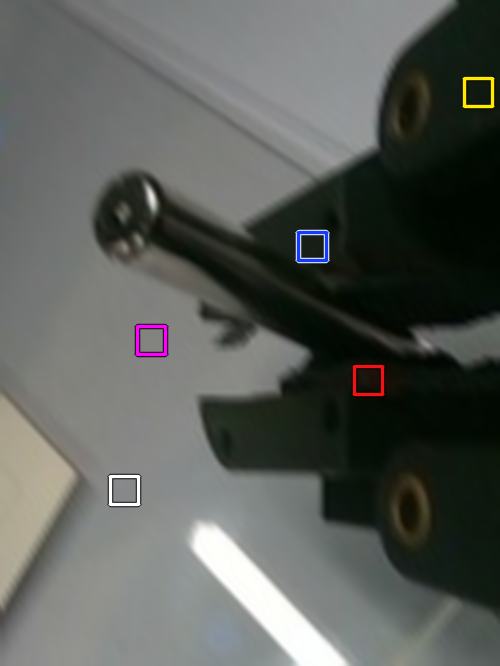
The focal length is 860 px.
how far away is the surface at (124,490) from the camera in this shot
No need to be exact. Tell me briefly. About 151 millimetres.
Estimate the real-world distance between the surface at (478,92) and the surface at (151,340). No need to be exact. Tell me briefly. Estimated: 99 millimetres.
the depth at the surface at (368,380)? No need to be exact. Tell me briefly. Roughly 83 millimetres from the viewpoint.
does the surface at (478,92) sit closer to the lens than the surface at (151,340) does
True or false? True.
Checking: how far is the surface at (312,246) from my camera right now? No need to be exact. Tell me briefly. 87 millimetres, roughly.
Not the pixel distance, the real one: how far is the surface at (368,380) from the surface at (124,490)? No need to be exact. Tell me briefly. ~80 millimetres
